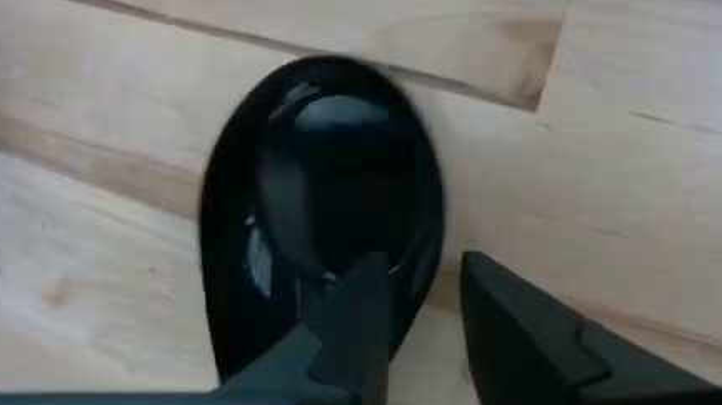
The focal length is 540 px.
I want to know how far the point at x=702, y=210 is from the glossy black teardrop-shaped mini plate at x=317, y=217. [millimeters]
Roughly 72 mm.
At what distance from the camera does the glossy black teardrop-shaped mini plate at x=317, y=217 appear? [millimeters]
Roughly 114 mm.
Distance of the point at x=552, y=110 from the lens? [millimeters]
Roughly 99 mm.
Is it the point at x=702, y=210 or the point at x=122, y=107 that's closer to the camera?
The point at x=702, y=210.
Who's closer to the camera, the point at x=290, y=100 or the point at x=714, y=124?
The point at x=714, y=124.
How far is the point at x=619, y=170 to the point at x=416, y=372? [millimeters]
Roughly 59 mm.
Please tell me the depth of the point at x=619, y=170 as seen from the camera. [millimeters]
Roughly 96 mm.
